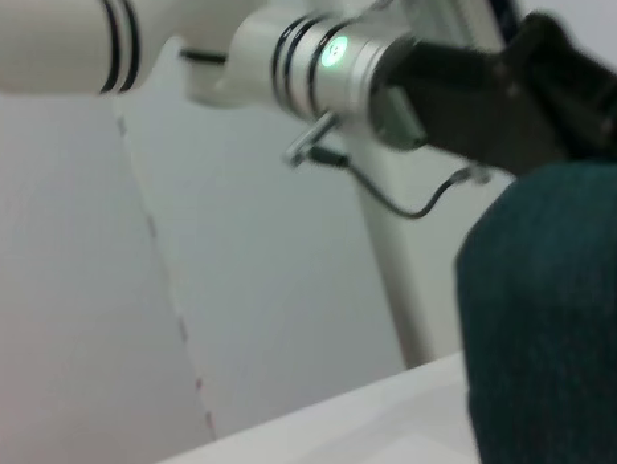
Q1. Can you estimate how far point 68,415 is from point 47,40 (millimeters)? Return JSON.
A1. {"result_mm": 975}

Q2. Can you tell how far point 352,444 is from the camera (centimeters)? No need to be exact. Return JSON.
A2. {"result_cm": 67}

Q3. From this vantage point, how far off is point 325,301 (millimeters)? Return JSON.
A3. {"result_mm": 1288}

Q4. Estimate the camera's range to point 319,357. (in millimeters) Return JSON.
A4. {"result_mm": 1306}

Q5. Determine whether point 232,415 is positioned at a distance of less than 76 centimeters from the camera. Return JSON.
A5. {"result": false}

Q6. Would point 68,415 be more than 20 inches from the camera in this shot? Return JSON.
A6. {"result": true}

